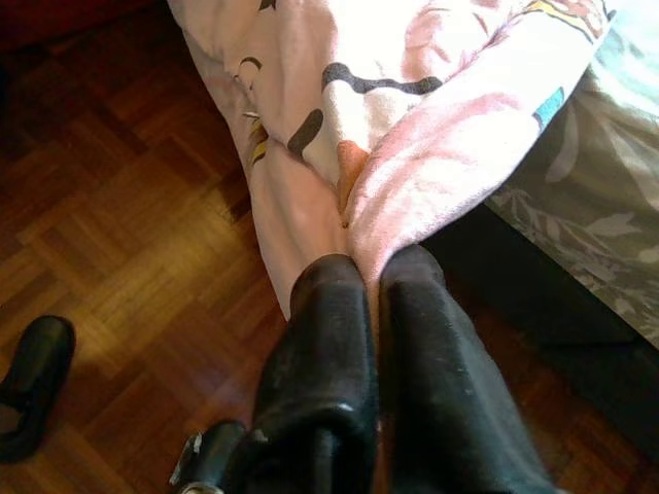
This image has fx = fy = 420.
Euclidean distance the spot at [577, 171] to the spot at [387, 193] (cm) ... 42
distance camera to the spot at [577, 171] (cm) ... 42
the spot at [162, 330] distance from lens (cm) ... 65
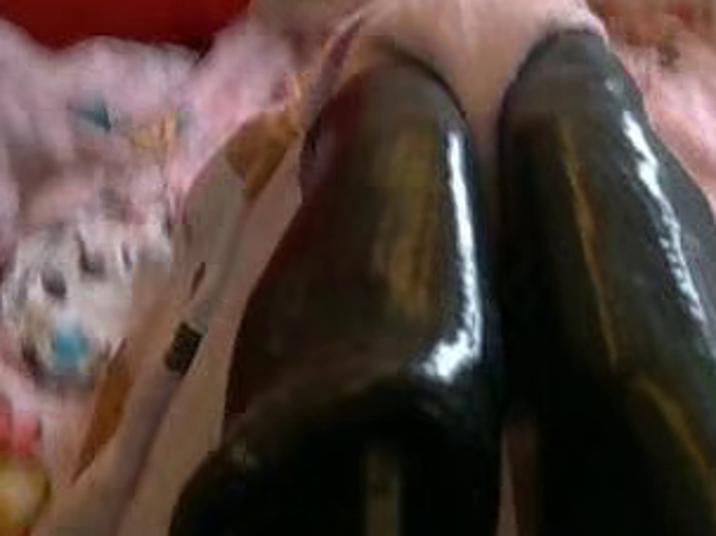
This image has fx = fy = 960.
Euclidean distance the spot at [445, 95] to the spot at [102, 100] (cm) ... 73
distance camera to the spot at [43, 475] (cm) ... 56
the spot at [667, 109] distance from lens (cm) ... 100
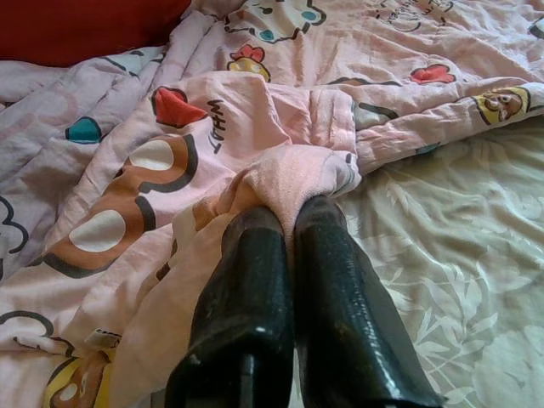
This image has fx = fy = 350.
Euclidean distance the spot at [38, 285] to the spot at [528, 317] (cm) ... 43
distance camera to the spot at [38, 285] (cm) ... 25
the spot at [74, 79] distance from lens (cm) ... 40
